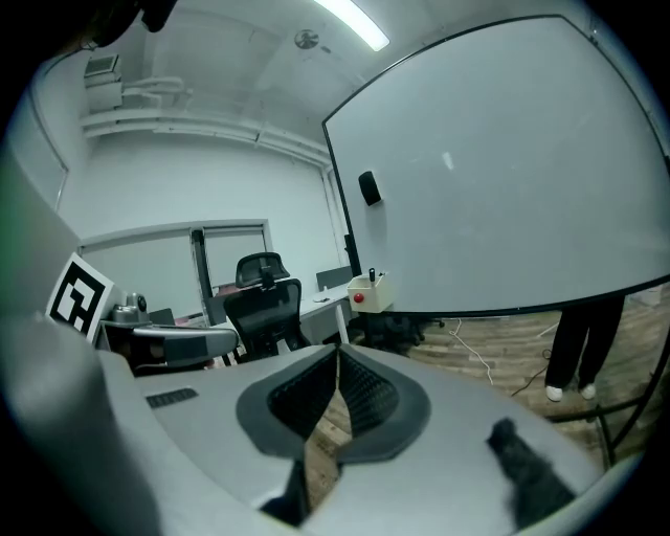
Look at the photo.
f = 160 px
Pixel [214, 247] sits 58.7 inches from the camera.
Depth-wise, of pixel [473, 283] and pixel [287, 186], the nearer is pixel [473, 283].
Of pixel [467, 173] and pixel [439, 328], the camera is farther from pixel [439, 328].
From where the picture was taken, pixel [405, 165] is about 16.0 inches away.
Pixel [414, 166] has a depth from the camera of 15.4 inches.
